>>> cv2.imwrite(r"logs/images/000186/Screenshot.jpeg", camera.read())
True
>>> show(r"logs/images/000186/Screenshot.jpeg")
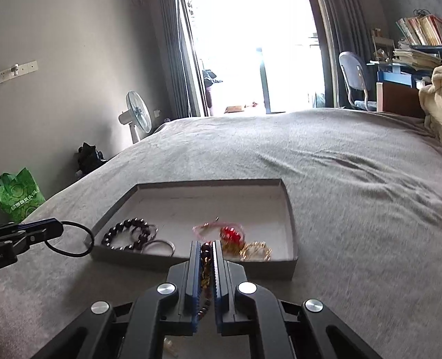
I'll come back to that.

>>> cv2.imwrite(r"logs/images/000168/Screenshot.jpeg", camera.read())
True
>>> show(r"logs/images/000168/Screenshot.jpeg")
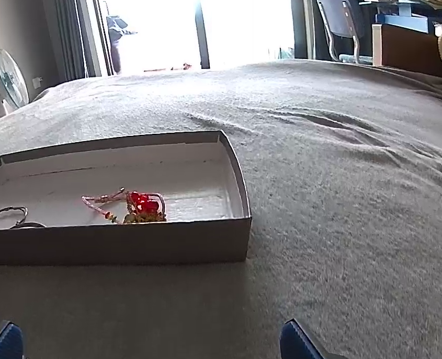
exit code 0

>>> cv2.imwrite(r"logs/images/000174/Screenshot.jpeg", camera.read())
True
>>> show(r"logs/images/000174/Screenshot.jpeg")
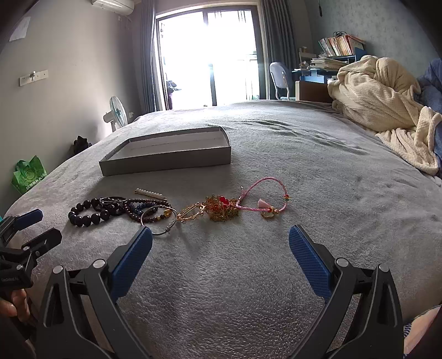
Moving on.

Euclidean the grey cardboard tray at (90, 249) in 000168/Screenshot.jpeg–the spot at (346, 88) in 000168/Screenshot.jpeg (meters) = 0.80
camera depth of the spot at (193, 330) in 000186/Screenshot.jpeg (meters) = 0.06
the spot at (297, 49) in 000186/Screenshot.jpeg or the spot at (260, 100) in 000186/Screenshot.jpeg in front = spot at (297, 49) in 000186/Screenshot.jpeg
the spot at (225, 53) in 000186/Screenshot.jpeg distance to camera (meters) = 2.59
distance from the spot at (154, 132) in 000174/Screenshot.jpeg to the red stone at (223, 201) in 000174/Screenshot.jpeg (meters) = 0.55
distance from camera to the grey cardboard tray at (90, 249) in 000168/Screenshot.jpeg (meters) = 0.21
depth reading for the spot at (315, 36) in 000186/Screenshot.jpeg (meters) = 1.93
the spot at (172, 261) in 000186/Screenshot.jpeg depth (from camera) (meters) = 0.23
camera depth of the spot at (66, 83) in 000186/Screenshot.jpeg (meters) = 1.25
